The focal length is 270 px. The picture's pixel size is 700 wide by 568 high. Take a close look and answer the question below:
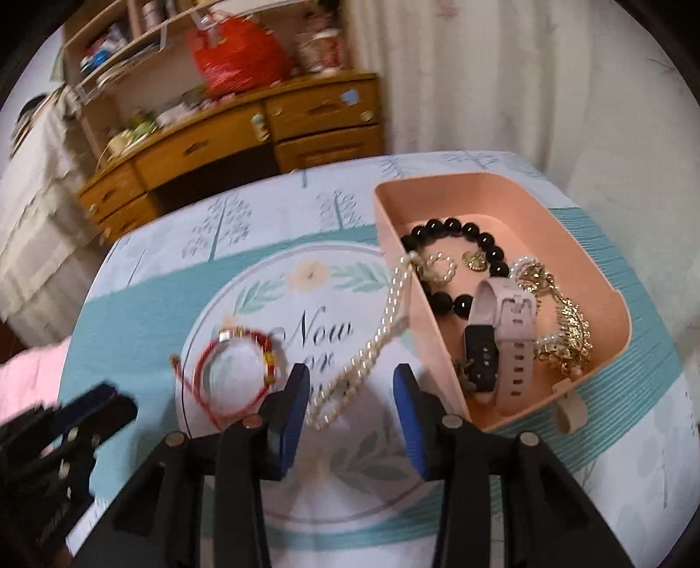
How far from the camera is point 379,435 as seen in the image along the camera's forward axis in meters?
0.129

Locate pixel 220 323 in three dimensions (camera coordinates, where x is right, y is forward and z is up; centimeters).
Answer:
(-9.8, 18.5, -1.7)

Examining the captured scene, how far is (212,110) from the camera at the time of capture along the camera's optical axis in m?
0.567

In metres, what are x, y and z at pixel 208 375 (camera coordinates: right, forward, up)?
(-0.098, 0.159, -0.051)

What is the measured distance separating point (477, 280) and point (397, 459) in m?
0.130

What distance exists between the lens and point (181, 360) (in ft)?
0.553

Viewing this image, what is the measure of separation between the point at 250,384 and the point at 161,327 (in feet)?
0.367

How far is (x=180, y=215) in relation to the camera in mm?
299

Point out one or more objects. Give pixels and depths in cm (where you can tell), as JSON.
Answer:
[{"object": "pearl necklace", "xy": [372, 345]}, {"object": "pink tray", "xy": [516, 192], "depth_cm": 17.9}]

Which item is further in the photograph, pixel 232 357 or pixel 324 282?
pixel 324 282

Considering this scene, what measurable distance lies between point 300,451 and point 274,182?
0.969 ft

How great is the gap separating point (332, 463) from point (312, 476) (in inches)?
0.53

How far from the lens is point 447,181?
193 mm

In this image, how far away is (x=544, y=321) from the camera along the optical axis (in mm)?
146

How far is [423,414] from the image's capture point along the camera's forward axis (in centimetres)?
8.2

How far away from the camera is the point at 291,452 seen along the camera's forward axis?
75mm

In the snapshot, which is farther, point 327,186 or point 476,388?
point 327,186

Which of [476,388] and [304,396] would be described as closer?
[304,396]
